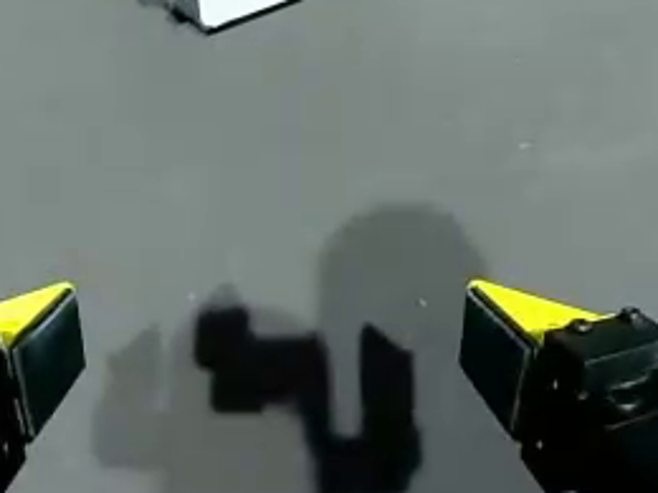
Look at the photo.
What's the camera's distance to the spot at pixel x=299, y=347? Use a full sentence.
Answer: The distance from the camera to the spot at pixel x=299, y=347 is 22.6 centimeters.
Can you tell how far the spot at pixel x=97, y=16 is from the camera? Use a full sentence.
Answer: Seen from the camera, the spot at pixel x=97, y=16 lies at a depth of 24.5 centimeters.
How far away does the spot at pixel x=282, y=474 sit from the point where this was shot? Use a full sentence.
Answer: The scene depth at the spot at pixel x=282, y=474 is 21.7 centimeters.
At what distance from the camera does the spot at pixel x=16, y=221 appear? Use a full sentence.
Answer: Looking through the camera, the spot at pixel x=16, y=221 is about 22.8 centimeters away.
